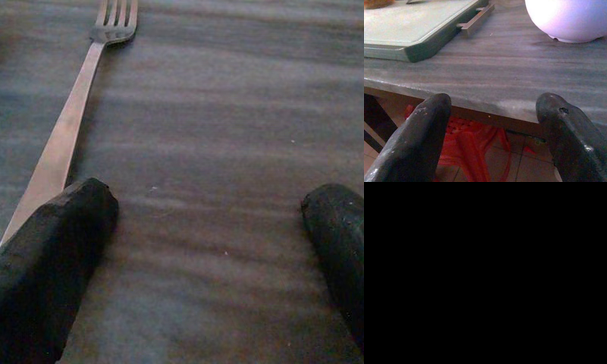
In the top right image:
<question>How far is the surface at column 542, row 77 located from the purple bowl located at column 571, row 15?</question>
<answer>They're about 6.9 centimeters apart.</answer>
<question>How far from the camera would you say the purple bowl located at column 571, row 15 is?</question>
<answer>Depth: 16.8 centimeters.</answer>
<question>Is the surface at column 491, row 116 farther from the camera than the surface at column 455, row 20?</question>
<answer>No</answer>
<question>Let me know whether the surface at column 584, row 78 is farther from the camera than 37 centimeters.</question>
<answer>No</answer>
